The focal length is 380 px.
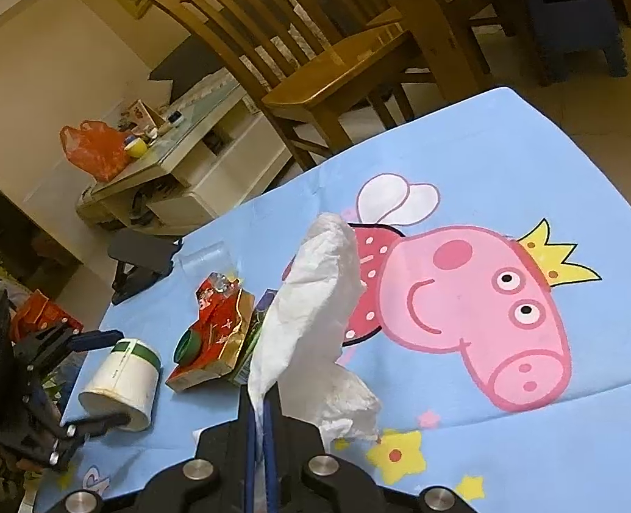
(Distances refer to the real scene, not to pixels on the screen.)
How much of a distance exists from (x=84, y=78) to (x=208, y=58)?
1.383 m

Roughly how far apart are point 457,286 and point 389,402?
0.087 m

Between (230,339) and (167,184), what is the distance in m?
1.586

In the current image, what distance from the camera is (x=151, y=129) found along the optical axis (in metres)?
1.842

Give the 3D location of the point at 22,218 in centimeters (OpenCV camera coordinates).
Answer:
(-275.7, -45.1, 276.5)

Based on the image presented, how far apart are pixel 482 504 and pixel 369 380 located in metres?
0.103

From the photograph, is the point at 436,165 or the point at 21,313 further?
the point at 21,313

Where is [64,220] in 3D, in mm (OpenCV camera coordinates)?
(-2290, -396, 2902)

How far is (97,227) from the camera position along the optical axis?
3108 millimetres

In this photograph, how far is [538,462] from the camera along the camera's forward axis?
0.131m

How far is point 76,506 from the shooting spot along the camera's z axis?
5.1cm

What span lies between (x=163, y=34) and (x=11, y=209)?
88.12 inches

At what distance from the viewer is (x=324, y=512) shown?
0.212 feet

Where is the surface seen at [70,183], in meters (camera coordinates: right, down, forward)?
(-2.242, -0.753, 2.913)

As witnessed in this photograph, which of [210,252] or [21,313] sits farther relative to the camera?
[21,313]

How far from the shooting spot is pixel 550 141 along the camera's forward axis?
0.880 ft

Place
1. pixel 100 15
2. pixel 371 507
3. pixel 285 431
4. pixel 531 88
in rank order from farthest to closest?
pixel 100 15 → pixel 531 88 → pixel 285 431 → pixel 371 507

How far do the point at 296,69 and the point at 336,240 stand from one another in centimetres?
115.1

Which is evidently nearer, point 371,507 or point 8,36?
point 371,507

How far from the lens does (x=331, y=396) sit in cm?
14.3

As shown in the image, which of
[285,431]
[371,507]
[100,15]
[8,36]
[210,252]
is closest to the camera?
[371,507]

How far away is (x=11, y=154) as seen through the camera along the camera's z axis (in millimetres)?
2503

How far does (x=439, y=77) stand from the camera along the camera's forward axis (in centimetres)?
78.4
